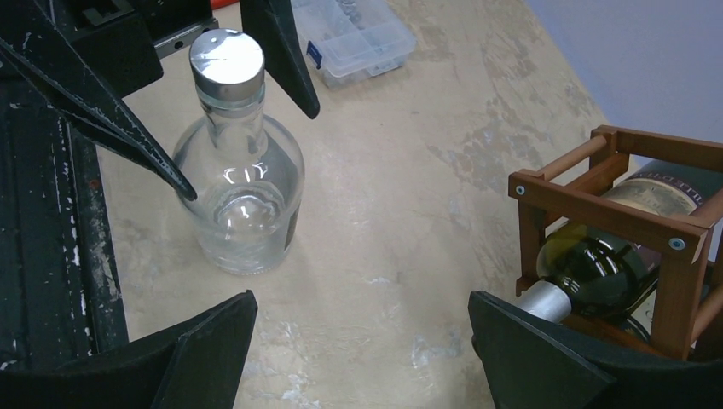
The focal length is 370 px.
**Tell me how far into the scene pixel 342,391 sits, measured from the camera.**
About 13.4 in

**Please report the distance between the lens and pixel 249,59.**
About 6.7 in

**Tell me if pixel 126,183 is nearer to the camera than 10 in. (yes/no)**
No

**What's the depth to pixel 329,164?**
About 17.2 in

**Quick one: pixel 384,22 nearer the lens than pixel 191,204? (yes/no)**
No

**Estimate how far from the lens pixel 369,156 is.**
About 17.9 in

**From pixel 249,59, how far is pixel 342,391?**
About 11.6 in

